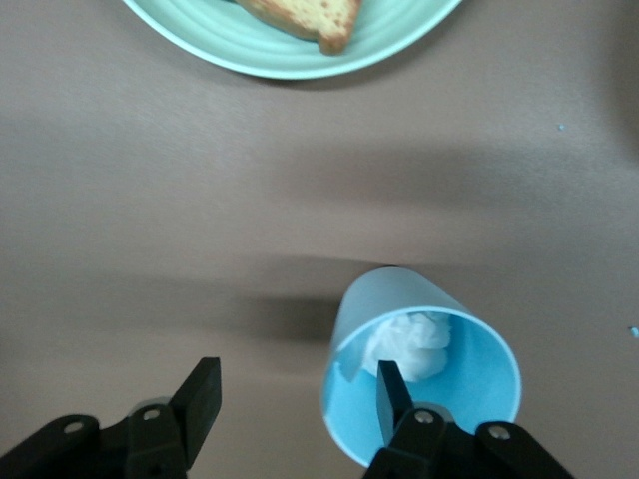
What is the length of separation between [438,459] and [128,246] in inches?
7.69

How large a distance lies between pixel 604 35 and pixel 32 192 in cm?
31.5

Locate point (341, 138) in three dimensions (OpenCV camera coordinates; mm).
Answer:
(10, -56, 207)

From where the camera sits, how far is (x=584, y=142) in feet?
0.676

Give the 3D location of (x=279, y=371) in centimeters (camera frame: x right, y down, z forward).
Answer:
(-2.7, 8.0, 24.1)

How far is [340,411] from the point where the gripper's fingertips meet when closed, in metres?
0.022

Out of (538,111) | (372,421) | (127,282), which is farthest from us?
(127,282)

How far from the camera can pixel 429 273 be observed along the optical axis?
225 millimetres

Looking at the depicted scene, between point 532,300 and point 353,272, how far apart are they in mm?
108

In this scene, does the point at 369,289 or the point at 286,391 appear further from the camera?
the point at 286,391

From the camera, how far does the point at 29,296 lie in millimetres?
231

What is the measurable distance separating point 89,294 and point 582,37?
1.000 ft

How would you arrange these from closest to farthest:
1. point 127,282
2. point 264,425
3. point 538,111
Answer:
point 538,111, point 127,282, point 264,425

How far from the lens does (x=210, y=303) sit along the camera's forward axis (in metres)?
0.231

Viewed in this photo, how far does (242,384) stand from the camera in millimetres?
244

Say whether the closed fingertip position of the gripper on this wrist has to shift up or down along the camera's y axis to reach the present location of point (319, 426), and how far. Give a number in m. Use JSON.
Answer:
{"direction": "down", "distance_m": 0.057}

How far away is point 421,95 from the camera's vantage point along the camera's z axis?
0.201m

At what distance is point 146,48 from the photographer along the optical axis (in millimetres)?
197

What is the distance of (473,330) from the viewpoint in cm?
17.7

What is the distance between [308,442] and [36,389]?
0.585 ft

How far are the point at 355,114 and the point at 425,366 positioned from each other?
0.448 feet

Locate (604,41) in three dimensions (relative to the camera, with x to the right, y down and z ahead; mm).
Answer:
(142, -102, 194)

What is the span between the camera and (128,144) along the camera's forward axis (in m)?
0.209

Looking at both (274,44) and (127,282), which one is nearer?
(274,44)

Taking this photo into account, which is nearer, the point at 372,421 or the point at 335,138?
the point at 372,421

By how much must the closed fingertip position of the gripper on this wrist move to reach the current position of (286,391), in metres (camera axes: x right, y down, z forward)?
(-0.013, 0.032, 0.081)

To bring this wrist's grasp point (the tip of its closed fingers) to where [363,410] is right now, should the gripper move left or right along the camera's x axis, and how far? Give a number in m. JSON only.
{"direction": "right", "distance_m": 0.030}
